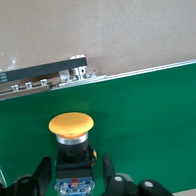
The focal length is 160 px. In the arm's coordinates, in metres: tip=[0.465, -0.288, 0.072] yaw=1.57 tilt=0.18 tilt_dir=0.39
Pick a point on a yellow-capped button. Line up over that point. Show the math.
Yellow-capped button: pixel (72, 159)
Going straight down, the gripper lands at: (76, 165)
Gap right in the picture ≈ -0.004 m
Gap up in the picture ≈ 0.017 m
Picture right, in the arm's axes = (cos(yaw), sin(yaw)) = (cos(1.57), sin(1.57)) = (0.001, 1.000)
Picture up, in the arm's axes = (-sin(yaw), cos(yaw)) = (-1.000, 0.001)
Move = gap right × picture right + gap up × picture up = -0.004 × (0.001, 1.000) + 0.017 × (-1.000, 0.001) = (-0.017, -0.004) m
Target = tip + move = (0.465, -0.288) + (-0.017, -0.004) = (0.448, -0.292) m
Length of the move = √((-0.017)² + (-0.004)²) = 0.017 m
Lined up before the move (within 0.02 m)? 0.017 < 0.02, so yes
